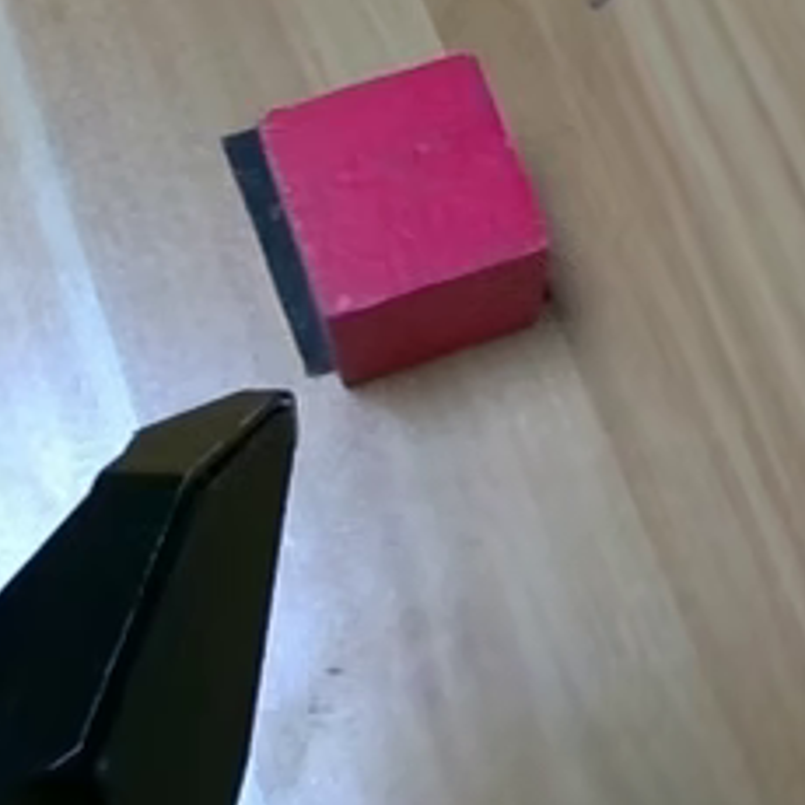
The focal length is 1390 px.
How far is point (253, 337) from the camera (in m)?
0.26
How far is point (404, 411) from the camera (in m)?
0.26
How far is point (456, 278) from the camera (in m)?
0.23
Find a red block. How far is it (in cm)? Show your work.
Position in the image: (414, 211)
Opposite edges: (369, 81), (459, 349)
Size in the image = sqrt((459 - 369)^2 + (349 - 81)^2) = 283 px
Real size ≈ 5.1 cm
Depth = focal length * real size / size in the image = 1390 * 5.1 / 283 = 25.0 cm
